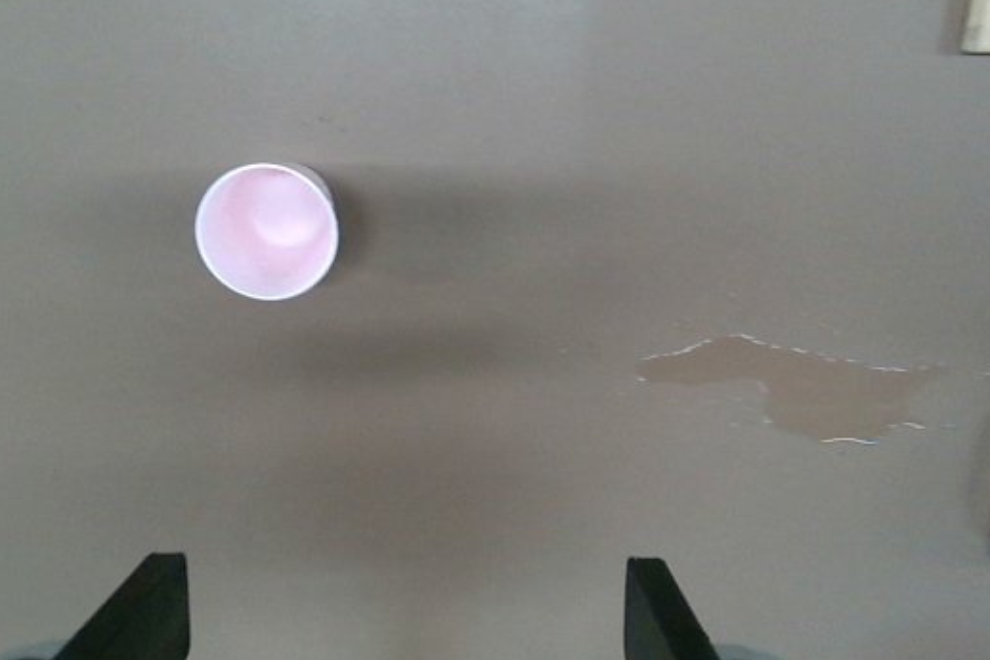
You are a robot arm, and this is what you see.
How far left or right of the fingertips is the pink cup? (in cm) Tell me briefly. Just about 11.2cm left.
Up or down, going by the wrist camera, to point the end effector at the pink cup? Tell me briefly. In the picture, up.
